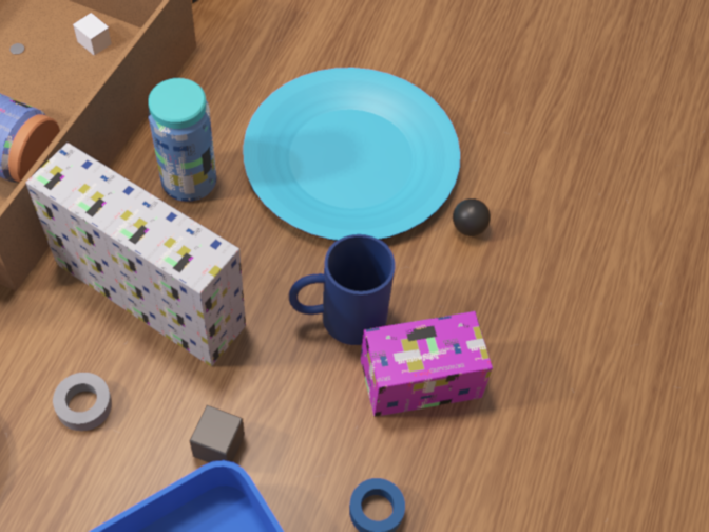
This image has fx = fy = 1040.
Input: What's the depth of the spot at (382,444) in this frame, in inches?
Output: 41.4
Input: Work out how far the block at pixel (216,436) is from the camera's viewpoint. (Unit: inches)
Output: 39.4
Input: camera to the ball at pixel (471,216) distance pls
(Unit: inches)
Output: 45.5
